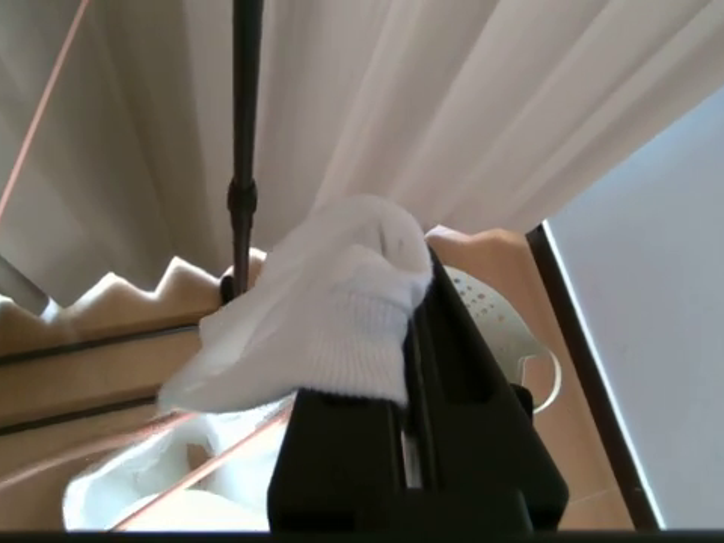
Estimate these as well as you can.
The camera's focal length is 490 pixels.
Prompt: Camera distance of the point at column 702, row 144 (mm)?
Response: 1049 millimetres.

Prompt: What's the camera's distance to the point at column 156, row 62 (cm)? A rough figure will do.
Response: 61 centimetres.

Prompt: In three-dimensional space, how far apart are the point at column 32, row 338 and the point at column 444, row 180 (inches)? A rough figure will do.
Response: 42 inches.

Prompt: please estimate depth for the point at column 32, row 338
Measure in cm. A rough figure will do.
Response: 118 centimetres.

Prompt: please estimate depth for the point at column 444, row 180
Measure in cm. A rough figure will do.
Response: 114 centimetres.

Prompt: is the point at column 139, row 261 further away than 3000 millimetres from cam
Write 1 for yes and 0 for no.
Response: 0

